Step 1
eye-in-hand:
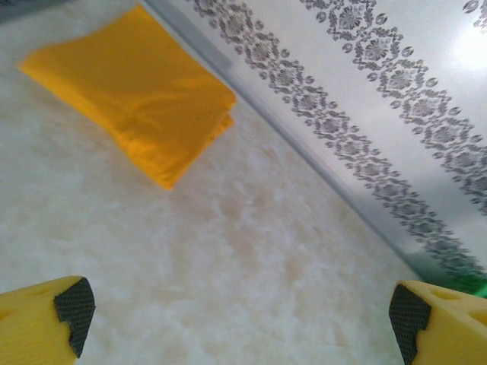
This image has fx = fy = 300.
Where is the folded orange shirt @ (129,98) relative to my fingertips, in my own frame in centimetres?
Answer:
left: 13.2, up: 0.8, forward: 29.3
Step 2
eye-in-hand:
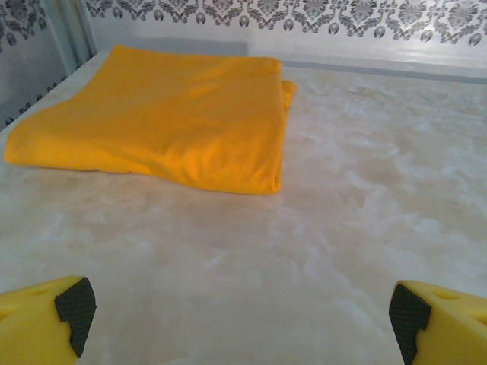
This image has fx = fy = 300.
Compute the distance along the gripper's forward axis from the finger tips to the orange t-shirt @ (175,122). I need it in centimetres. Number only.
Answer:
16.4
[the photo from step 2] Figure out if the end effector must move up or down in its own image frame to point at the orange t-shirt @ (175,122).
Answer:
up
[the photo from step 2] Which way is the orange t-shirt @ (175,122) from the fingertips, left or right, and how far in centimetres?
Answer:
left: 5.2
